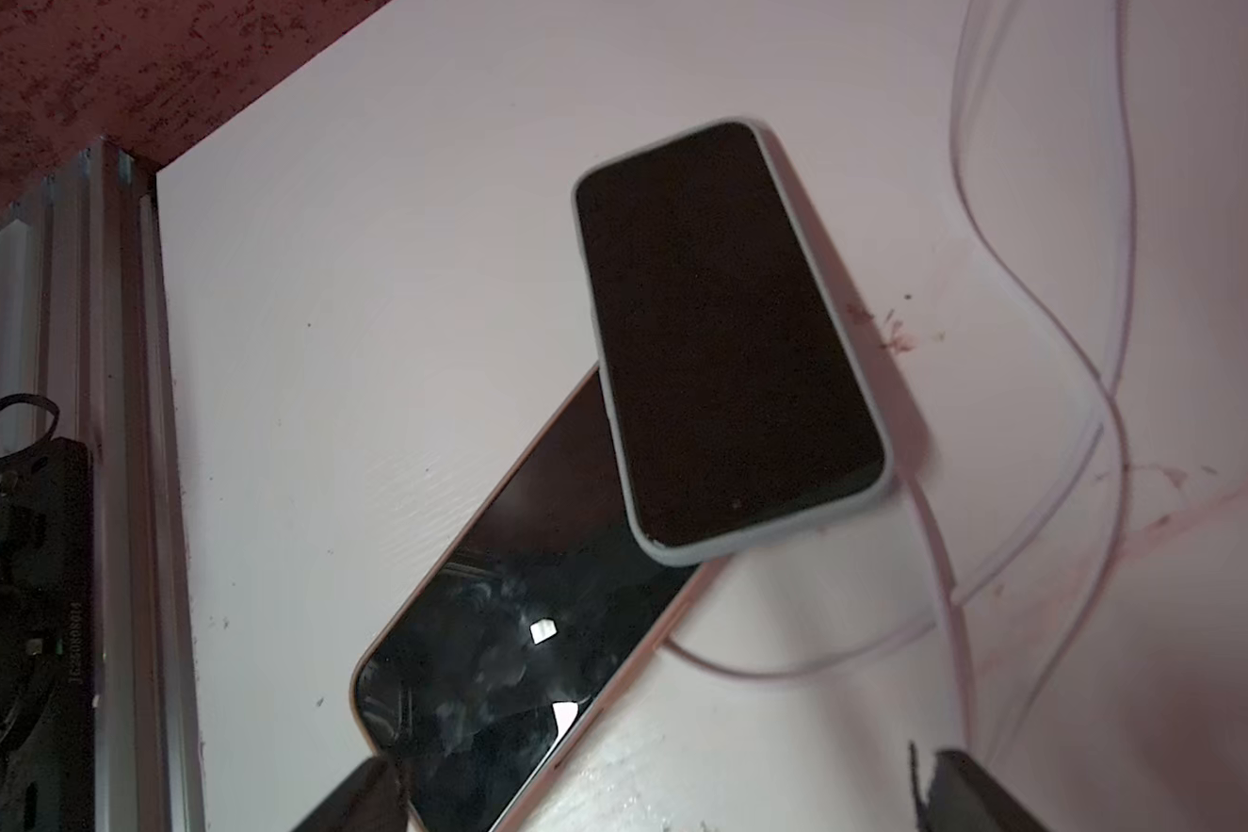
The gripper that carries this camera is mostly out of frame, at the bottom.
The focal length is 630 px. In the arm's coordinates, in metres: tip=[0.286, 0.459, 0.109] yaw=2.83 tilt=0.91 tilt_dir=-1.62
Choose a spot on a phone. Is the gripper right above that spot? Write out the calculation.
Phone: pixel (744, 416)
Spot straight below the gripper: (762, 761)
Error right in the image ~ 0.005 m (measured parallel to the ground, though from here the point appears left of the landing spot)
Error up in the image ~ 0.086 m
Image right, in the arm's axes = (cos(yaw), sin(yaw)) = (cos(2.83), sin(2.83)) = (-0.952, 0.307)
Image up, in the arm's axes = (-sin(yaw), cos(yaw)) = (-0.307, -0.952)
Move = error right * image right + error up * image up = 0.005 * (-0.952, 0.307) + 0.086 * (-0.307, -0.952) = (-0.031, -0.080) m
Target = tip + move = (0.286, 0.459) + (-0.031, -0.080) = (0.255, 0.379) m
Length of the move = sqrt((-0.031)**2 + (-0.080)**2) = 0.086 m
Lined up (within 0.02 m)? 0.086 >= 0.02, so no
